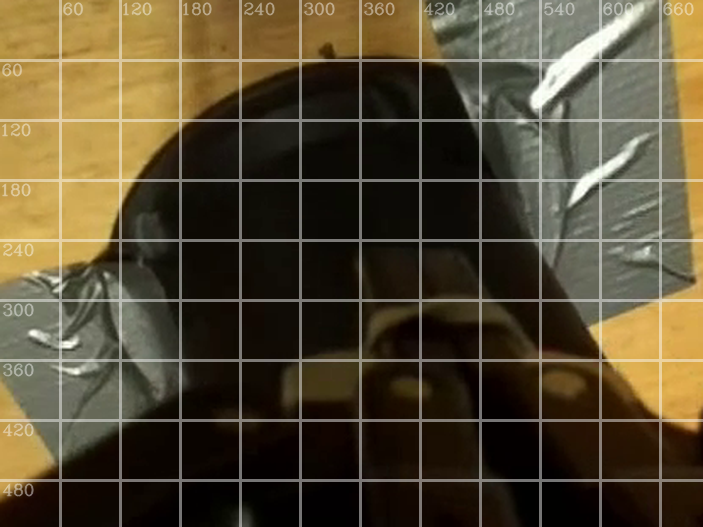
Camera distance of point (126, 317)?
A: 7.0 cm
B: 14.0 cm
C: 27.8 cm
C: 27.8 cm
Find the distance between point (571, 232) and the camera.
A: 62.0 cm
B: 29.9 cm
B: 29.9 cm
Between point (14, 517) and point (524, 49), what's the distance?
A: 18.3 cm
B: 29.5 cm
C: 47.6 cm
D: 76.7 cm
A: 18.3 cm
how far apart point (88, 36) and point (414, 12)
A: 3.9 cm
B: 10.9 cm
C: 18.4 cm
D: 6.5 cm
D: 6.5 cm
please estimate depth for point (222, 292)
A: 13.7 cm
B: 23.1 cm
B: 23.1 cm
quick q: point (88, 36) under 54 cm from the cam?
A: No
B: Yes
B: Yes
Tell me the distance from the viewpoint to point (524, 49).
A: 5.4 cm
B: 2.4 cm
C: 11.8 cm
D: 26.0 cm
D: 26.0 cm
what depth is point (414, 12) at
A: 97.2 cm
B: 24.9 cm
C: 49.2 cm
B: 24.9 cm
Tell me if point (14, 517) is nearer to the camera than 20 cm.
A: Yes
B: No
A: Yes
